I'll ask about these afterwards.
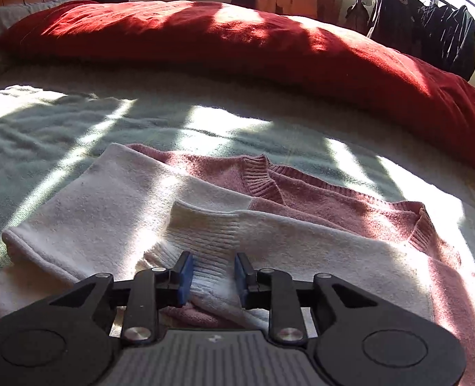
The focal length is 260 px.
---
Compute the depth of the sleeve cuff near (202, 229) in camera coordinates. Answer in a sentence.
From the viewpoint of this photo, the sleeve cuff near (202, 229) is 17.6 centimetres away.
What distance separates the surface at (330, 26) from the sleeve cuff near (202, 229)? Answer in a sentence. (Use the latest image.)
The sleeve cuff near (202, 229) lies at a distance from the surface at (330, 26) of about 65.4 centimetres.
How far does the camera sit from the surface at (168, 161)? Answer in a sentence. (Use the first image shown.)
The surface at (168, 161) appears at a camera distance of 24.9 centimetres.
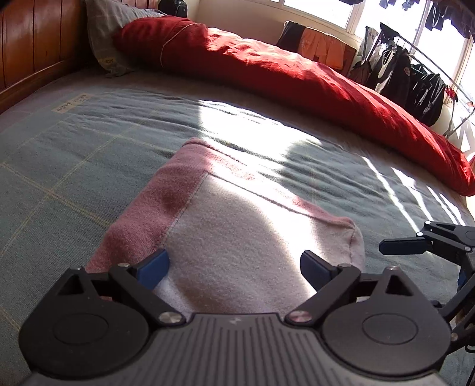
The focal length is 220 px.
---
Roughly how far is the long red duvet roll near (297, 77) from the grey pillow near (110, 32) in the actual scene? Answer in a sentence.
The segment joining the long red duvet roll near (297, 77) and the grey pillow near (110, 32) has a length of 66.0 centimetres.
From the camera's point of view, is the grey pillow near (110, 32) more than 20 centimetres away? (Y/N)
Y
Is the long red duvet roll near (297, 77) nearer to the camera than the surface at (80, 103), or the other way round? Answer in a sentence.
Looking at the surface at (80, 103) and the long red duvet roll near (297, 77), the camera sits closer to the surface at (80, 103).
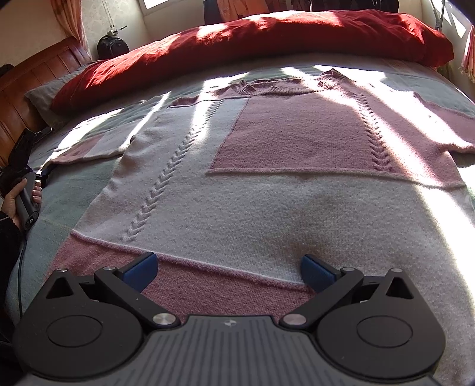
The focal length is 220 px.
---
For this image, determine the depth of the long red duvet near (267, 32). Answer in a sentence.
Along the camera's viewing axis, the long red duvet near (267, 32) is 49.5 centimetres out.
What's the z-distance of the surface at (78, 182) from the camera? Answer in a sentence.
The surface at (78, 182) appears at a camera distance of 32.5 centimetres.
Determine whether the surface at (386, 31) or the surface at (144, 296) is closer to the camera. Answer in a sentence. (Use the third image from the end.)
When the surface at (386, 31) and the surface at (144, 296) are compared by distance to the camera, the closer is the surface at (144, 296).
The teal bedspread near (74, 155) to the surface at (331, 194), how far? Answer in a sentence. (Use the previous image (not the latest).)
In the real scene, the teal bedspread near (74, 155) and the surface at (331, 194) are separated by 40.1 centimetres, point to point.
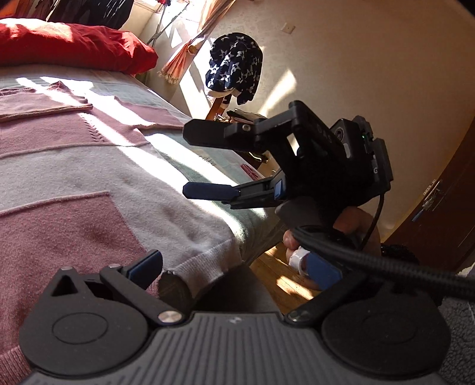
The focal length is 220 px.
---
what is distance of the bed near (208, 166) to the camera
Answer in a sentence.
The distance between the lens and the bed near (208, 166) is 47.8 centimetres.
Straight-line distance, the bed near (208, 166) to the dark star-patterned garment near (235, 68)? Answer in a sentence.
Measured in 3D, the distance from the bed near (208, 166) to the dark star-patterned garment near (235, 68) is 72.3 centimetres.
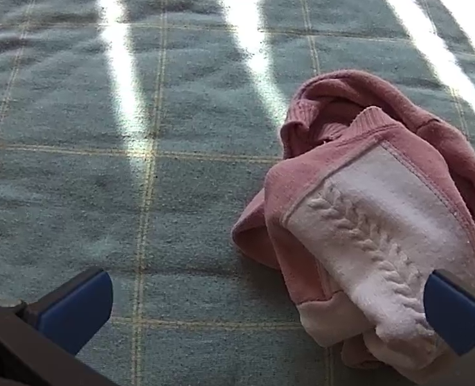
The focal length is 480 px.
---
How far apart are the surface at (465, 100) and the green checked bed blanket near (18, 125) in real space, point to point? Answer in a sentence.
From the surface at (465, 100) to the green checked bed blanket near (18, 125) it is 47.4 centimetres.
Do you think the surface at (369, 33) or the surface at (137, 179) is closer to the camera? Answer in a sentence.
Weighing the surface at (369, 33) against the surface at (137, 179) for camera distance, the nearer is the surface at (137, 179).
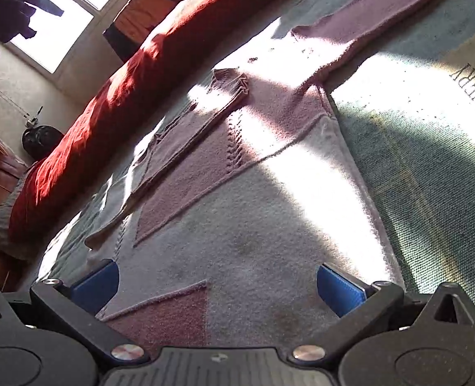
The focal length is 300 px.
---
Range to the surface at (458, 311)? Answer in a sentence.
The surface at (458, 311) lies at roughly 6.9 centimetres from the camera.
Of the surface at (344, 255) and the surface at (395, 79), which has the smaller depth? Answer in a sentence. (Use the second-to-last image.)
Of the two, the surface at (344, 255) and the surface at (395, 79), the one nearest the camera is the surface at (344, 255).
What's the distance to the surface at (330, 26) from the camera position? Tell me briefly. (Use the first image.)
The depth of the surface at (330, 26) is 54.8 centimetres.
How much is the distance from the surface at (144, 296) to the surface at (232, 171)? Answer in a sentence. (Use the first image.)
From the surface at (144, 296) to the surface at (232, 171) it is 18.5 centimetres.
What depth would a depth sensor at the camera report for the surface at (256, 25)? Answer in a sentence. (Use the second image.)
The image puts the surface at (256, 25) at a depth of 169.2 centimetres.
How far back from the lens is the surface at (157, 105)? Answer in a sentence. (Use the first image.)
Along the camera's viewing axis, the surface at (157, 105) is 37.1 centimetres out.
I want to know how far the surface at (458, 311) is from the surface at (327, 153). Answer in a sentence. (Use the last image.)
The distance of the surface at (458, 311) from the surface at (327, 153) is about 17.3 centimetres.
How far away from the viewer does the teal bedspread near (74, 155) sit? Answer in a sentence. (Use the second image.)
The teal bedspread near (74, 155) has a depth from the camera of 25.3 centimetres.
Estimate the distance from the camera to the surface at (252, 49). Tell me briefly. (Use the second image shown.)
The surface at (252, 49) sits 61.3 centimetres from the camera.
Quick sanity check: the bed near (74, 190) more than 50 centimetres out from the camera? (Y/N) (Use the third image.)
N
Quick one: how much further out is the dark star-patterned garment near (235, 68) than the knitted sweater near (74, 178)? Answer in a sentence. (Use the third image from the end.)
From the viewpoint, the dark star-patterned garment near (235, 68) is farther than the knitted sweater near (74, 178) by approximately 71.4 centimetres.
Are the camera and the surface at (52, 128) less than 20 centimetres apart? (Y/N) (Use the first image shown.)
N
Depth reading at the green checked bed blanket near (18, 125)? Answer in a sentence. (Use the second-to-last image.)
From where the picture was taken, the green checked bed blanket near (18, 125) is about 42.9 centimetres away.
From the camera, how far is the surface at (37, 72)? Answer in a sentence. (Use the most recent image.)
The range from the camera to the surface at (37, 72) is 231.2 centimetres.
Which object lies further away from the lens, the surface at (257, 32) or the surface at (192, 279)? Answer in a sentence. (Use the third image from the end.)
Ranking the surface at (257, 32) and the surface at (192, 279) by depth, the farther comes out as the surface at (257, 32).
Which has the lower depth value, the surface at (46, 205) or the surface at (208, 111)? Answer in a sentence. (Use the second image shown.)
The surface at (46, 205) and the surface at (208, 111) differ in depth, and the closer of them is the surface at (46, 205).
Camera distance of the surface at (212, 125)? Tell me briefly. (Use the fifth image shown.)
The surface at (212, 125) sits 44.5 centimetres from the camera.
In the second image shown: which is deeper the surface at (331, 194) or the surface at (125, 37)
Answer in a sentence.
Depth comparison of the surface at (331, 194) and the surface at (125, 37): the farther is the surface at (125, 37).
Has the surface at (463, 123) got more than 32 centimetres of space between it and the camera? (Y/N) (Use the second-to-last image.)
Y
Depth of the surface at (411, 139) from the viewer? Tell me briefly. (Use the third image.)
The depth of the surface at (411, 139) is 18.3 centimetres.
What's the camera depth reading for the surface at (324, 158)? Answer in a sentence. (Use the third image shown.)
From where the picture was taken, the surface at (324, 158) is about 19.5 centimetres away.
